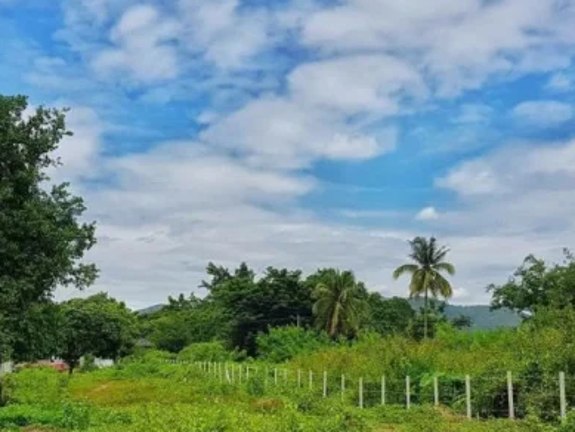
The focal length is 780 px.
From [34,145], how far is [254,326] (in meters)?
36.7

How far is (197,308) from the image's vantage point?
231 feet

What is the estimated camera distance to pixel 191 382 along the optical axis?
94.7 feet

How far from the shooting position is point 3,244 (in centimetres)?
1816

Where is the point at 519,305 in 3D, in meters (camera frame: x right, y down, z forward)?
(11.69, 4.56, 39.48)

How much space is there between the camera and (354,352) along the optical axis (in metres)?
26.5

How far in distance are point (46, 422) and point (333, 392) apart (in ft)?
33.2

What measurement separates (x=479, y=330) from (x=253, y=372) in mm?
9298

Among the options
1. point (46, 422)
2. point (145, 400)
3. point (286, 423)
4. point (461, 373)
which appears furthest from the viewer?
point (145, 400)

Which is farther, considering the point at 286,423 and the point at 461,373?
the point at 461,373

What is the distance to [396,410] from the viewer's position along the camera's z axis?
54.4 ft

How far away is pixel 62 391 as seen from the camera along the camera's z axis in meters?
27.5

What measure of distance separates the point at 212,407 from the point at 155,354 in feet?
140

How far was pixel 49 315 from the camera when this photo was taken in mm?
19893

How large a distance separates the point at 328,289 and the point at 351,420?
123 ft

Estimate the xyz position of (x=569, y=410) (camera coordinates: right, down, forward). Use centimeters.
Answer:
(482, 333, 1322)

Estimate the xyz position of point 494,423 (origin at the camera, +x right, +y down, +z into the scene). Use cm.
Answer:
(376, 378, 1398)

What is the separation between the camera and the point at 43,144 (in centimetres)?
1939

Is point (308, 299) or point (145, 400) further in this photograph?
point (308, 299)

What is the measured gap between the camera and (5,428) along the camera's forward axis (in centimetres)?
1435

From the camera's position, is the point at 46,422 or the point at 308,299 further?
the point at 308,299

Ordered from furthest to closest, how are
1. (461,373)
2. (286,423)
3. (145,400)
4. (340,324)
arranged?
(340,324)
(145,400)
(461,373)
(286,423)

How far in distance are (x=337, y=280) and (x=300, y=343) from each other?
27.7 ft
